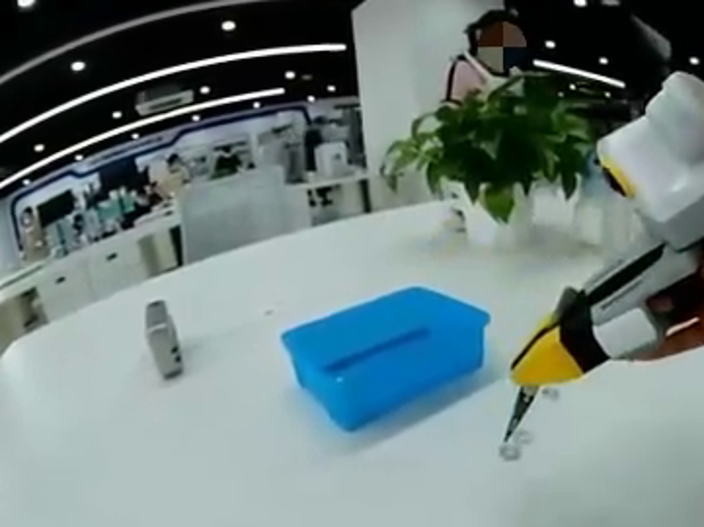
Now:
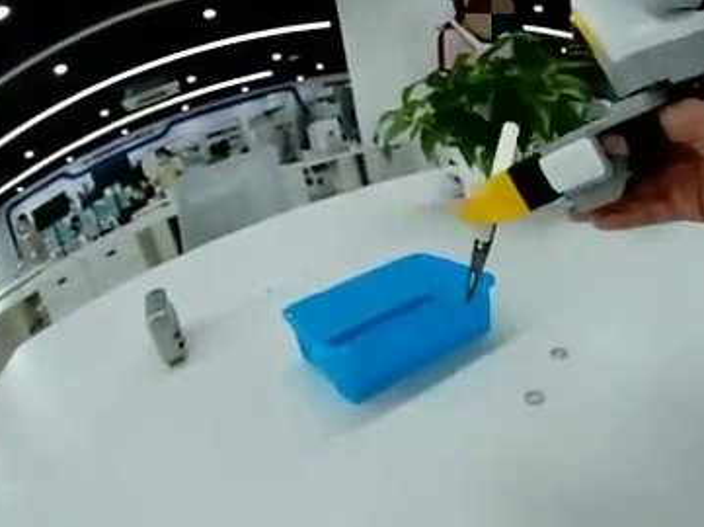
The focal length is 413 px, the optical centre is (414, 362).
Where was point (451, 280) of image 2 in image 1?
[447, 315]
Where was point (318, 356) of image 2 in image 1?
[313, 382]
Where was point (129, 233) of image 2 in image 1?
[131, 238]
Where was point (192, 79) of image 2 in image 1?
[205, 89]
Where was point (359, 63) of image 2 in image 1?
[370, 88]
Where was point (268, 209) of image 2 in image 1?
[270, 228]
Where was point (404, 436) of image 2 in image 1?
[395, 466]
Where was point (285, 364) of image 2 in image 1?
[281, 385]
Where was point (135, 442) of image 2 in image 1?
[127, 450]
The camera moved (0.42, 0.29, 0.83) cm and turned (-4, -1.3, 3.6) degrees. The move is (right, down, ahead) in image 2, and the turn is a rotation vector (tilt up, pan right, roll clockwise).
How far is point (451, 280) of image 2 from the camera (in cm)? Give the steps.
In image 1: (447, 315)
Lens distortion: small
With the camera's turn undone = (447, 315) rotated by (4, 1.3, -3.6) degrees = (453, 283)
Disparity in y = 283 - 280 = 3 px, too small to triangulate
Depth: about 41.8 cm
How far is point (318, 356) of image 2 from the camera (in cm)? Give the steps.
In image 1: (313, 382)
Lens distortion: small
With the camera's turn undone = (313, 382) rotated by (4, 1.3, -3.6) degrees = (324, 359)
Disparity in x = 324 - 318 = 6 px, too small to triangulate
Depth: about 33.6 cm
